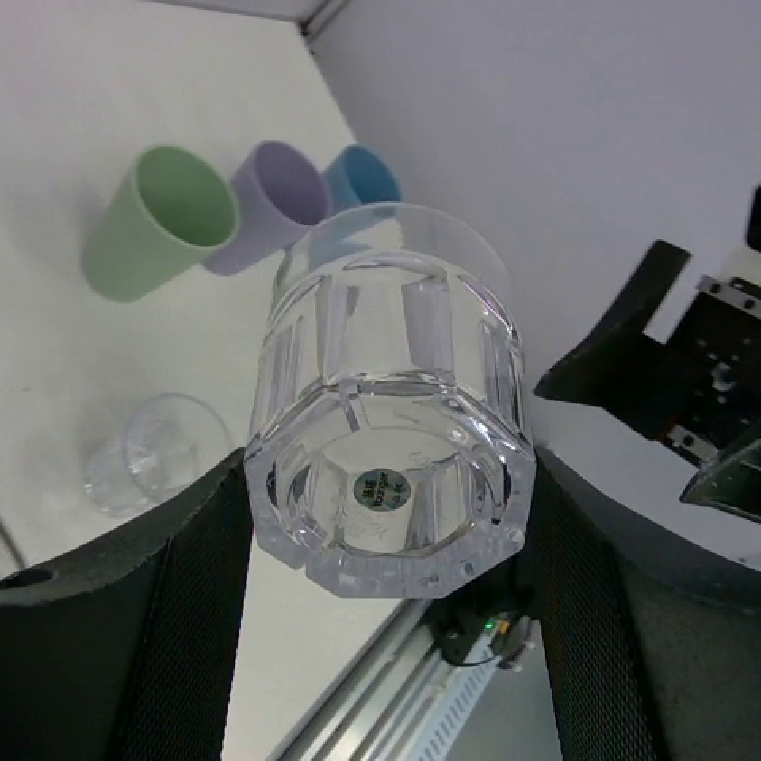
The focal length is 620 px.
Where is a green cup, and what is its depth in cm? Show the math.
Pixel: (173, 210)
Opposite edges: (117, 301), (208, 164)
Apparent size = √((208 − 117)² + (301 − 164)²) = 164 px
Actual size ≈ 13.9 cm
Depth = focal length × actual size / apparent size = 620 × 13.9 / 164 = 52.5 cm
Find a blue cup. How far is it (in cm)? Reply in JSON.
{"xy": [346, 181], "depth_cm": 60.9}
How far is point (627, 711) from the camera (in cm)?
8.3
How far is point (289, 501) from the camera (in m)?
0.139
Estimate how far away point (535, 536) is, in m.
0.137
